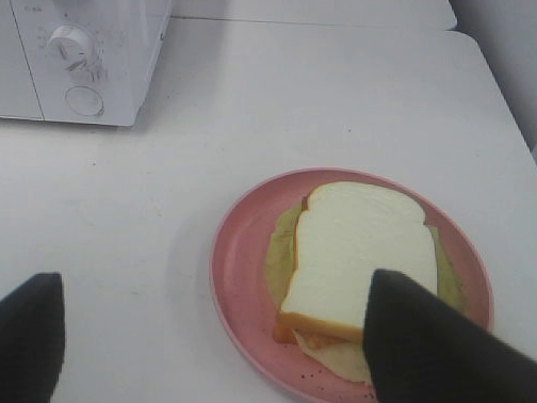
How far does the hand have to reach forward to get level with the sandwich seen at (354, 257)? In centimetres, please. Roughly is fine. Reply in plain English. Around 24cm forward.
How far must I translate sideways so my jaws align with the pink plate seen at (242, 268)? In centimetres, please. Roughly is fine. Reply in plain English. 3cm to the right, roughly.
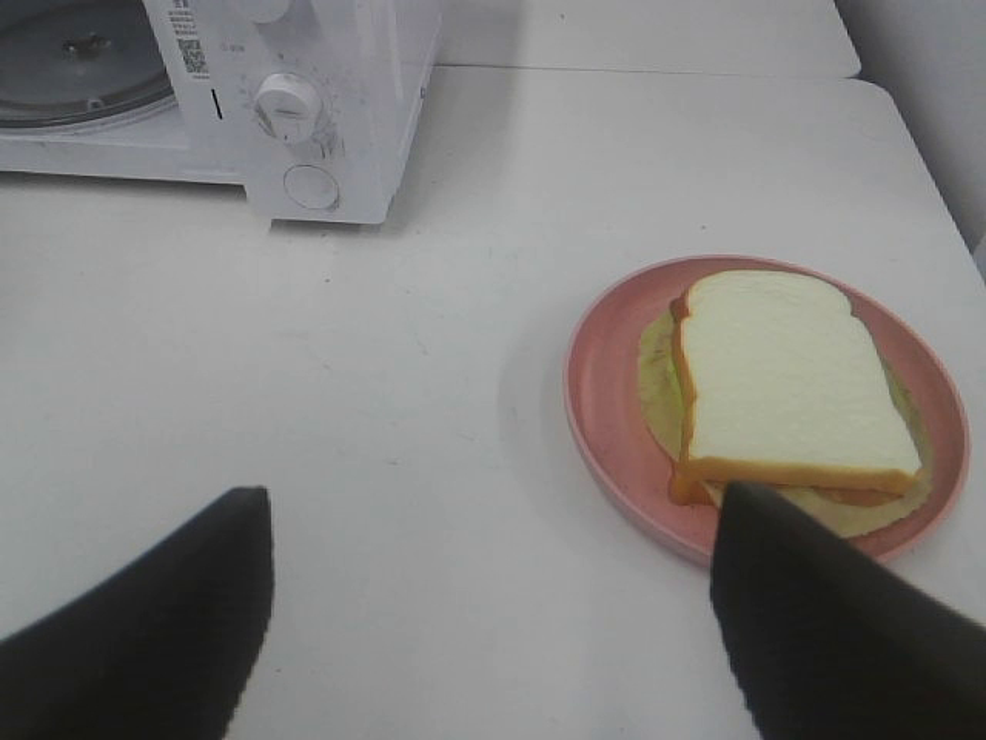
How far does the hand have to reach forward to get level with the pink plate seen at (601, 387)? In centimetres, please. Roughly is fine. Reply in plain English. Around 30cm forward.
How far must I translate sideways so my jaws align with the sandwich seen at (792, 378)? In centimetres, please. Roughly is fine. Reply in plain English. 16cm to the right, roughly.
